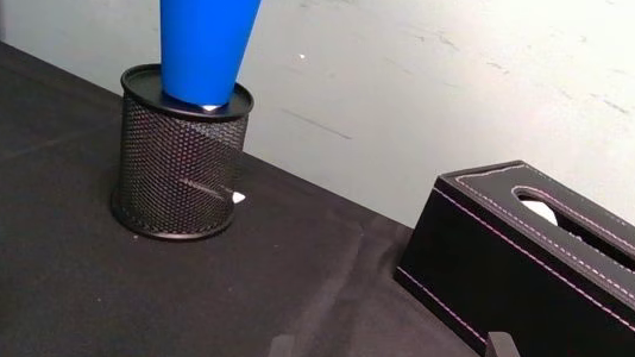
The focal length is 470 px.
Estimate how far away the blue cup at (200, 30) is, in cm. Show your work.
Actual size: about 5.0 cm
Edges: (160, 18), (245, 45)
Size in pixels = sqrt((245 - 160)^2 + (45 - 18)^2) = 89 px
Depth = focal length * actual size / size in pixels = 470 * 5.0 / 89 = 26.4 cm
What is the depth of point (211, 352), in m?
0.256
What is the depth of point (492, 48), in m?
0.595
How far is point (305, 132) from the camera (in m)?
0.734
